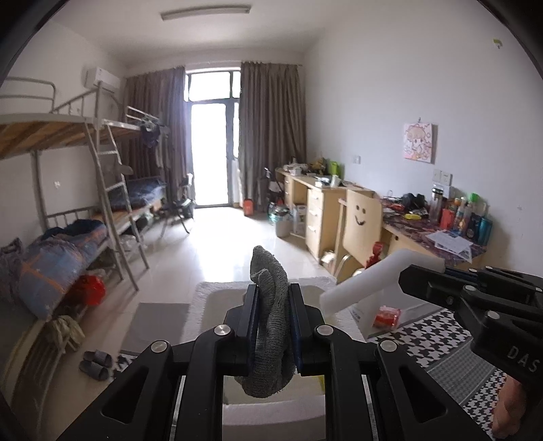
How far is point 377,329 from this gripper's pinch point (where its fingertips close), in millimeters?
344

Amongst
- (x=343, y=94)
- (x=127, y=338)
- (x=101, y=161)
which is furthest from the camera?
(x=343, y=94)

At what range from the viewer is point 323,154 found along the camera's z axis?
2776 mm

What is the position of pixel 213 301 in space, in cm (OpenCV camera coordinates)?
(-6.9, 7.6, 23.0)

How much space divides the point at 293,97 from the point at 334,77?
45.20 inches

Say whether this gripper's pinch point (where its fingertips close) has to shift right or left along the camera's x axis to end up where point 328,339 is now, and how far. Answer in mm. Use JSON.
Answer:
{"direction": "right", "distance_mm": 21}

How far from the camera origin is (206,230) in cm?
270.9

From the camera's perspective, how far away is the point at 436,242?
0.733 m

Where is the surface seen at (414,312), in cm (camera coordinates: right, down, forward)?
(32.9, 17.7, 38.1)

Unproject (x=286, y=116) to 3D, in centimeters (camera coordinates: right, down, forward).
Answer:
(23.2, -206.9, 319.6)

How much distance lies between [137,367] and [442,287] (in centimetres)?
14.3

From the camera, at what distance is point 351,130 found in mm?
1996

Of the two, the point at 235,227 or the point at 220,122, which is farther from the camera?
the point at 220,122

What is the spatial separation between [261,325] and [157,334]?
349 millimetres

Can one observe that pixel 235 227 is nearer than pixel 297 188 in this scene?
No

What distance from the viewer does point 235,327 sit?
0.278 feet

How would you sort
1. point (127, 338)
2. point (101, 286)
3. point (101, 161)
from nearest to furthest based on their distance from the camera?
point (127, 338) → point (101, 286) → point (101, 161)

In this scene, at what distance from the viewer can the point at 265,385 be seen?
0.264ft

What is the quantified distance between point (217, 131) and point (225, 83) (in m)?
0.936

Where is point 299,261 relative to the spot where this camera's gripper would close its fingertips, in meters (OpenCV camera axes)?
(0.263, 0.211, 1.941)

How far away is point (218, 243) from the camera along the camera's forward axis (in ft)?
7.785

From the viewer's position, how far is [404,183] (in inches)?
54.33

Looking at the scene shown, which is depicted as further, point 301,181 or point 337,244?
point 301,181

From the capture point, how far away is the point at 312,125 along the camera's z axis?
3.008 m

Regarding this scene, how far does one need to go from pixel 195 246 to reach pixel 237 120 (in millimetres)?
2326

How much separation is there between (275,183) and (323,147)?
2.889 feet

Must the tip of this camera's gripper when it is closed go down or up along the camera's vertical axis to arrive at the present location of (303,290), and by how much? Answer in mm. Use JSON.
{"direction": "down", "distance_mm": 31}
